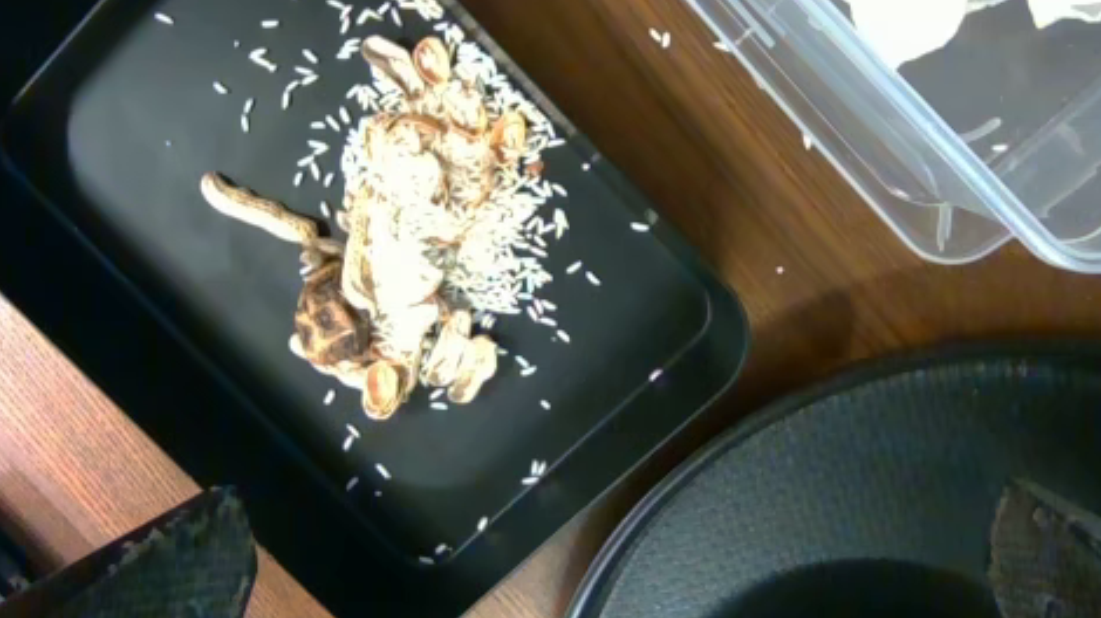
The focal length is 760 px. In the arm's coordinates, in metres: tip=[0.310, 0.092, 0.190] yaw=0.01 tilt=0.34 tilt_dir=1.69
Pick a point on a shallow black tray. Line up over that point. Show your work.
Shallow black tray: at (55, 122)
Spot straight below the gripper: (646, 286)
Gap right in the image ≈ -0.228 m
Gap up in the image ≈ 0.060 m
Image right, in the arm's axes = (cos(yaw), sin(yaw)) = (cos(0.01), sin(0.01)) = (1.000, 0.010)
Image up, in the arm's axes = (-sin(yaw), cos(yaw)) = (-0.010, 1.000)
Move = gap right × image right + gap up × image up = -0.228 × (1.000, 0.010) + 0.060 × (-0.010, 1.000) = (-0.229, 0.058) m
Target = tip + move = (0.310, 0.092) + (-0.229, 0.058) = (0.081, 0.150) m
Length of the move = √((-0.229)² + 0.058²) = 0.236 m
Lined up to begin with (within 0.02 m)? 0.236 ≥ 0.02, so no
